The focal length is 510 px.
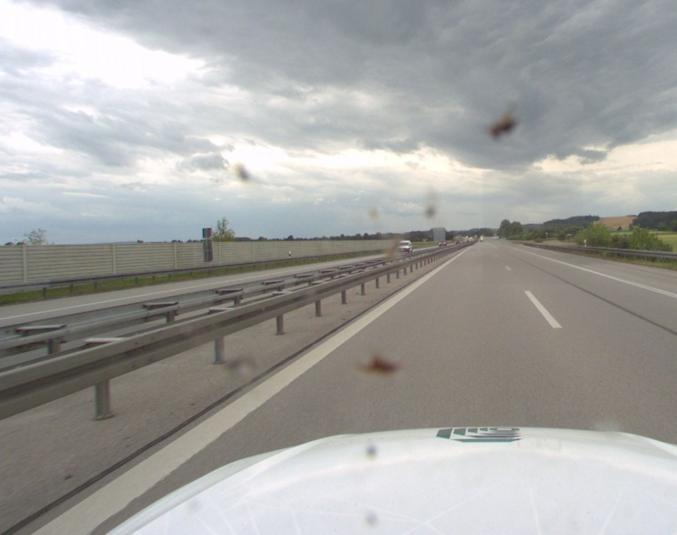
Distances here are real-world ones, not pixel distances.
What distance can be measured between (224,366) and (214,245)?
33.3 m

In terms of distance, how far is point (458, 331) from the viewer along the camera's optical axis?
26.7ft

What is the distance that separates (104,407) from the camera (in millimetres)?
5506

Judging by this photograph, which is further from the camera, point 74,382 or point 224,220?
point 224,220

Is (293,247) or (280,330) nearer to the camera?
(280,330)

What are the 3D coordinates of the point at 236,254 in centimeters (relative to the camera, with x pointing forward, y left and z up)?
(4219, 716, 104)

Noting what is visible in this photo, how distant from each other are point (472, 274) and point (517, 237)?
6.53 meters

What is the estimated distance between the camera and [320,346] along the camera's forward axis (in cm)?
765

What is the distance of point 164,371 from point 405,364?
2.89 metres

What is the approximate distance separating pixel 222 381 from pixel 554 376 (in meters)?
3.63

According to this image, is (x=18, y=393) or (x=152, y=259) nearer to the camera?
(x=18, y=393)

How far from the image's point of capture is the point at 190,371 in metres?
6.85

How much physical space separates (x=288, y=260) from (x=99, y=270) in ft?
61.1

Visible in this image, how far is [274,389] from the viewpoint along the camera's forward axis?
557cm

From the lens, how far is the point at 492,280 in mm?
17358

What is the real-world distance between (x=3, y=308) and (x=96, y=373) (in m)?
18.5

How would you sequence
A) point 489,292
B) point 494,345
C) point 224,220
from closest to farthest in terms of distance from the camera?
point 494,345 → point 489,292 → point 224,220

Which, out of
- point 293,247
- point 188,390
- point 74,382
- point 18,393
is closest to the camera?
point 18,393

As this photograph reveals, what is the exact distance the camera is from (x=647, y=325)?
24.6 ft

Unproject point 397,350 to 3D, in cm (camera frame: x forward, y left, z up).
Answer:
(712, -87, -113)

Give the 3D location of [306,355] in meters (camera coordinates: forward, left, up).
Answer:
(7.17, 0.34, -1.14)

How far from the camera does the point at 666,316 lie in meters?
8.19

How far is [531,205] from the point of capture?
25.6 meters
